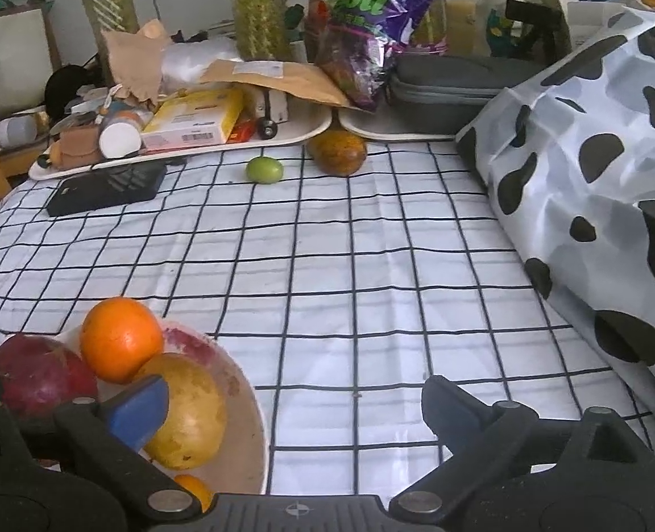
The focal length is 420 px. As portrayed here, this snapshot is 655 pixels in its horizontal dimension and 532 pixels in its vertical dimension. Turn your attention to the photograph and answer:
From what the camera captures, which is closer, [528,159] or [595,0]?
[528,159]

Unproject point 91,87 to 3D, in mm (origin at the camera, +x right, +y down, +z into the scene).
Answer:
(-479, -374, 727)

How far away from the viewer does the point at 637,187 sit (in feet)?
0.891

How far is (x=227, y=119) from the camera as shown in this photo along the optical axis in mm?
480

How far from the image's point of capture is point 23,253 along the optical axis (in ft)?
1.224

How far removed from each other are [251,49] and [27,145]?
673 millimetres

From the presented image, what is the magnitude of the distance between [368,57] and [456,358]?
366 millimetres

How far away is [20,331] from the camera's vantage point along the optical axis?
294 mm

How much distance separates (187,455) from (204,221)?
0.245m

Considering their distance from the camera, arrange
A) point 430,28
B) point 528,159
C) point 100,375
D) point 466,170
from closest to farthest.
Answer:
point 100,375 < point 528,159 < point 466,170 < point 430,28

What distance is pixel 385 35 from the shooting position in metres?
0.448

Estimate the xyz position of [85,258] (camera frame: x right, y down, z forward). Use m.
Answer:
(-0.229, -0.008, 0.357)

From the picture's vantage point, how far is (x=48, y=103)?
796 millimetres

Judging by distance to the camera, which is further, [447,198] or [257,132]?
[257,132]

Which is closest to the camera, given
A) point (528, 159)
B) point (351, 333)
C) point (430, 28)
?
point (351, 333)

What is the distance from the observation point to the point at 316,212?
377mm

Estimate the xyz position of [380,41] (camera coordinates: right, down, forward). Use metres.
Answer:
(0.066, -0.265, 0.452)

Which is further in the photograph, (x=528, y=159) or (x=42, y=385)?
(x=528, y=159)

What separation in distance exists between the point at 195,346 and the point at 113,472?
0.628 ft

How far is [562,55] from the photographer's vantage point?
445 millimetres

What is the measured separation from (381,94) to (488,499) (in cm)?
49.1

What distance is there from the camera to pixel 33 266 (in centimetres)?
35.6

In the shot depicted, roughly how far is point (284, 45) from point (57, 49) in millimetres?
798
